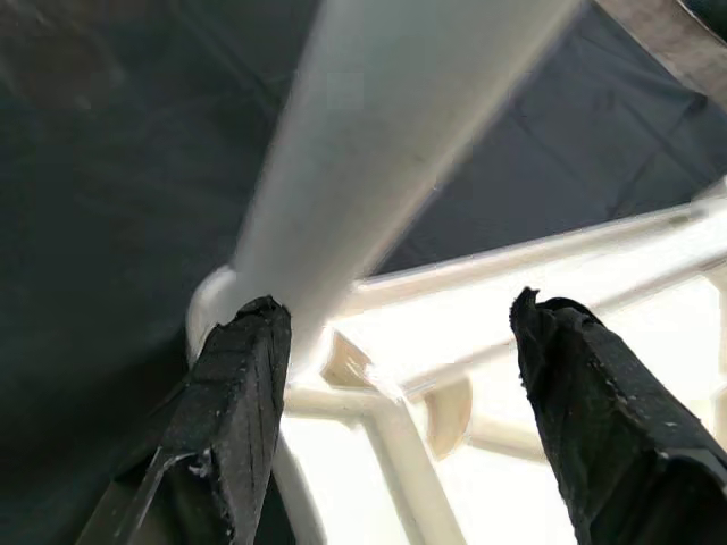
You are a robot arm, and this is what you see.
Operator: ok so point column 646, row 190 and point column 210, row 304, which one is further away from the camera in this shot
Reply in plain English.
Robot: Comparing point column 646, row 190 with point column 210, row 304, the object at greater depth is point column 646, row 190.
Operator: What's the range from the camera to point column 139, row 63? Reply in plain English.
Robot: The distance from the camera to point column 139, row 63 is 27.3 centimeters.
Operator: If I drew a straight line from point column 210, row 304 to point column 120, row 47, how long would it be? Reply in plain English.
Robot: The 3D distance between point column 210, row 304 and point column 120, row 47 comes to 18.5 centimeters.
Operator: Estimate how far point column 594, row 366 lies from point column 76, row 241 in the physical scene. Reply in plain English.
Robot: The straight-line distance between point column 76, row 241 and point column 594, row 366 is 21.9 centimeters.
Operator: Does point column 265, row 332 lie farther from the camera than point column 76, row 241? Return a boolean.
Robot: False
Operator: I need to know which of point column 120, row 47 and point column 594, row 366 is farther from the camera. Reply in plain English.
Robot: For point column 120, row 47 versus point column 594, row 366, the deeper object is point column 120, row 47.
